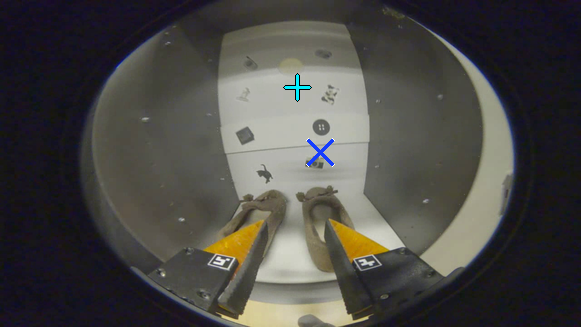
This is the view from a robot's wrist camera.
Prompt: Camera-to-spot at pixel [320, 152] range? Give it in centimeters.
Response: 33.2 centimeters

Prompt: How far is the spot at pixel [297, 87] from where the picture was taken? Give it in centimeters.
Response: 28.1 centimeters

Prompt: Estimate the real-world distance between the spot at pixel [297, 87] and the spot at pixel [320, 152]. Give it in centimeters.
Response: 17.9 centimeters

